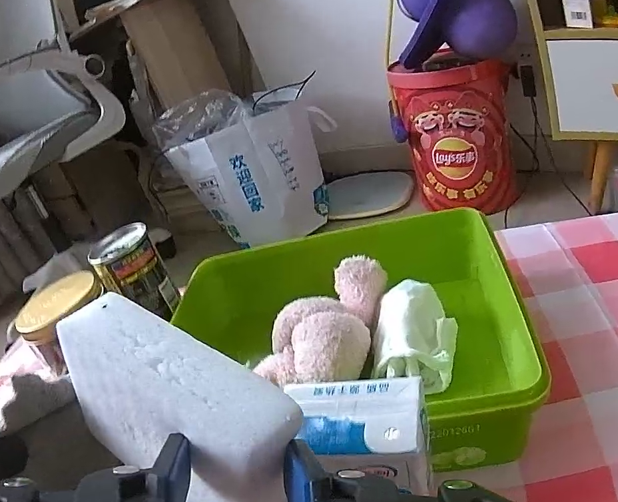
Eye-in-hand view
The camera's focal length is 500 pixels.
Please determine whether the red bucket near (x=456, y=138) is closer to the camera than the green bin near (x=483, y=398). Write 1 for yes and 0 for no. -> 0
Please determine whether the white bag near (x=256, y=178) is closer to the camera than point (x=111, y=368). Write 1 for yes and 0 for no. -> 0
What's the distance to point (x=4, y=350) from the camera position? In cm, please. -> Close to 123.0 cm.
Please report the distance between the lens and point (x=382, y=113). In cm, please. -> Around 131.7 cm.
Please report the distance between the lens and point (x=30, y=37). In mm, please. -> Depth: 1093 mm.
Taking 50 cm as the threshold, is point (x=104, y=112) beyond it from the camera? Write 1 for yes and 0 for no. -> 1
